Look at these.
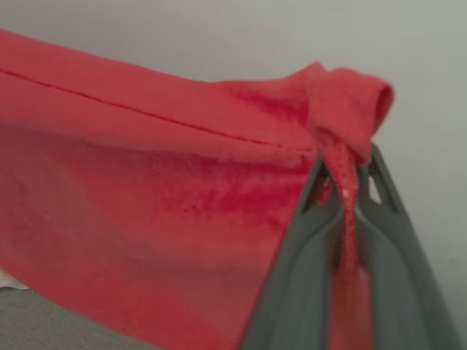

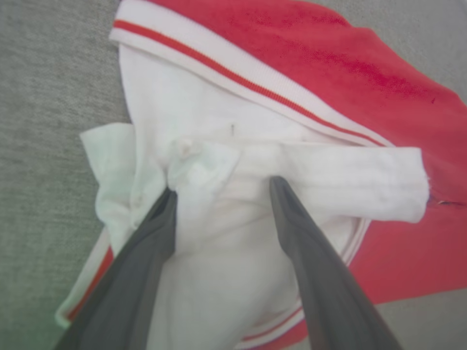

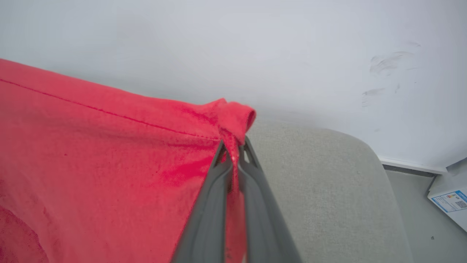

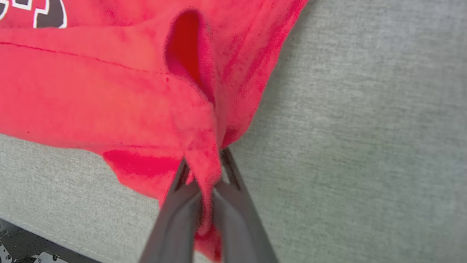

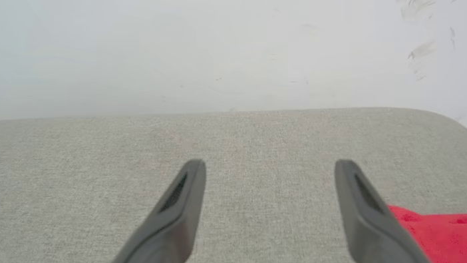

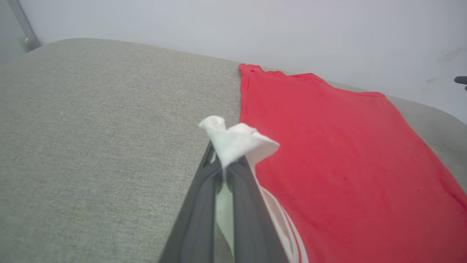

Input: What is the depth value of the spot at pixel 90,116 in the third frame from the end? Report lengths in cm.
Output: 14.0 centimeters.
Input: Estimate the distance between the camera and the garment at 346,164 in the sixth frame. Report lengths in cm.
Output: 23.8 centimeters.
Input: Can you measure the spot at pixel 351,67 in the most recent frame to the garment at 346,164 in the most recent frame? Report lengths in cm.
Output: 50.9 centimeters.
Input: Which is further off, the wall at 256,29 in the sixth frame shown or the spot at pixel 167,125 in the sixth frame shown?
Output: The wall at 256,29 in the sixth frame shown.
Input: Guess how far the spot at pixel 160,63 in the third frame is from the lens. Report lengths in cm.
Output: 52.7 centimeters.
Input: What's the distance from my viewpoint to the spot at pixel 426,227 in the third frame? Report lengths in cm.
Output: 65.3 centimeters.
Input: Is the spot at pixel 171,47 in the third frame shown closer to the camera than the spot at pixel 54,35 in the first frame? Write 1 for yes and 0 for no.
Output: 0
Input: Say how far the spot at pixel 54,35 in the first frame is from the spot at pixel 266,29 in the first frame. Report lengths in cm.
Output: 16.8 centimeters.
